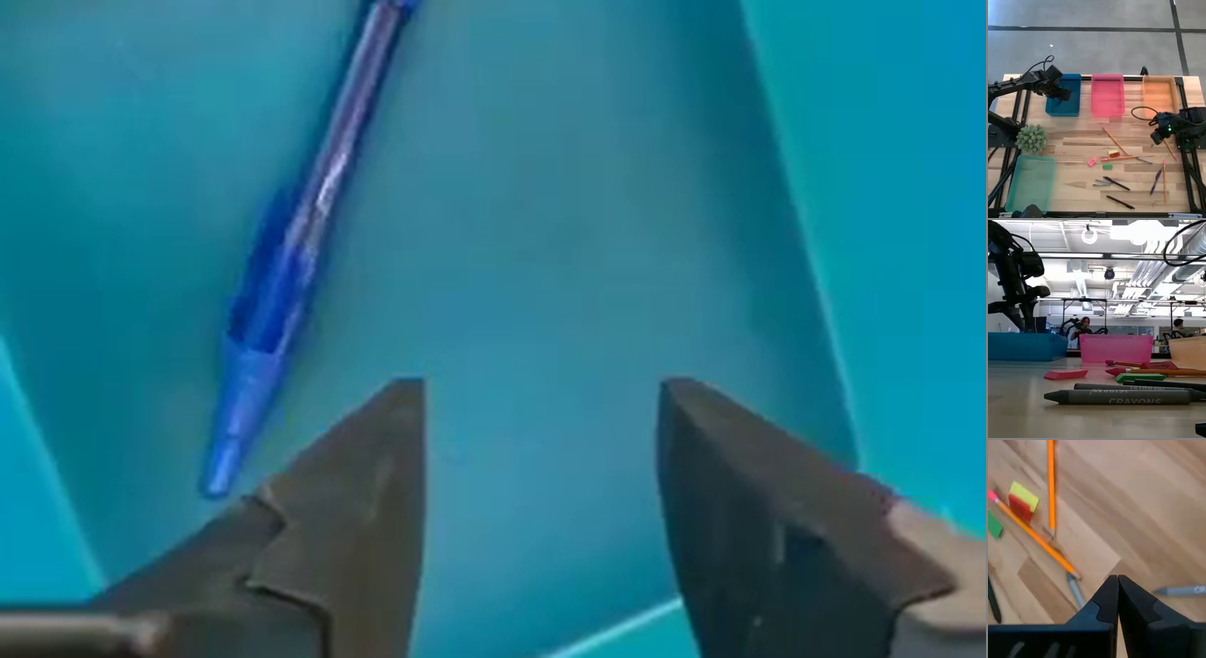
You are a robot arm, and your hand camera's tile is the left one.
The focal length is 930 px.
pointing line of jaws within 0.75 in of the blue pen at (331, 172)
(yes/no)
No.
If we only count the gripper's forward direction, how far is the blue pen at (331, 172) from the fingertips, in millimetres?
82 mm.
